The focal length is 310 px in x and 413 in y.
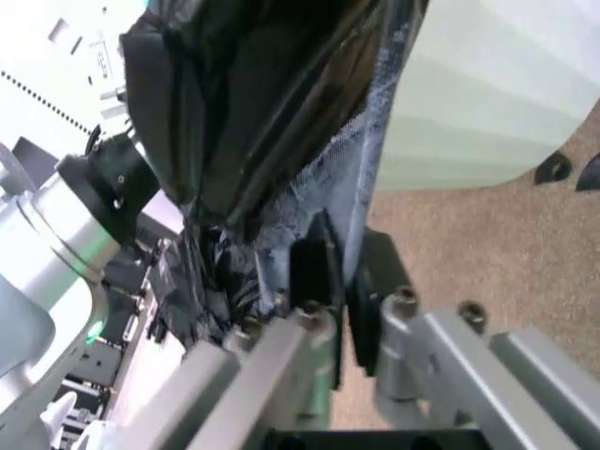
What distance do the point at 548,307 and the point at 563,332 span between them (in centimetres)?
3.1

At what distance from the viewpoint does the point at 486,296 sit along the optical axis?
483mm

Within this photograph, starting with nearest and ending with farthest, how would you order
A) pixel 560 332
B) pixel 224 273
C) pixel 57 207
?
1. pixel 57 207
2. pixel 560 332
3. pixel 224 273

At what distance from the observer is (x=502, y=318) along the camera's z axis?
0.451 m

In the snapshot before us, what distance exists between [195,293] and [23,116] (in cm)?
81.5

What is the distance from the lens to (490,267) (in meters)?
0.496

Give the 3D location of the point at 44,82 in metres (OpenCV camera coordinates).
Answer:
(-0.891, -0.370, 1.050)

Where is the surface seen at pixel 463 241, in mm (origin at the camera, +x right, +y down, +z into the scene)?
(298, 22, 551)

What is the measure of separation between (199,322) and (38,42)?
0.901 meters

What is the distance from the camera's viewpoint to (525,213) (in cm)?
48.3

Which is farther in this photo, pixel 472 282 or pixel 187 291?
pixel 187 291

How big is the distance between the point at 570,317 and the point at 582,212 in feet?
0.389

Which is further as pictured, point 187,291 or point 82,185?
point 187,291

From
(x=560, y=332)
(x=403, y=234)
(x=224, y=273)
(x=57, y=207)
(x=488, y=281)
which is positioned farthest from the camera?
(x=224, y=273)

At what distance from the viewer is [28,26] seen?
1.007 m

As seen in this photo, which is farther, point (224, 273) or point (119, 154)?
point (224, 273)

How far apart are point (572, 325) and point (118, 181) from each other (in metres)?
0.523

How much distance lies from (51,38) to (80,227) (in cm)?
115.8

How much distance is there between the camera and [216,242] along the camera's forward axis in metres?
0.933

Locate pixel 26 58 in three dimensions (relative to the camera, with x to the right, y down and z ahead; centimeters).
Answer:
(-92.8, -42.3, 102.5)

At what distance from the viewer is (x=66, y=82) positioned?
106.2 cm

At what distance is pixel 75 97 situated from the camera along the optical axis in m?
1.078

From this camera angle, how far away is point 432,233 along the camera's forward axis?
0.608 metres
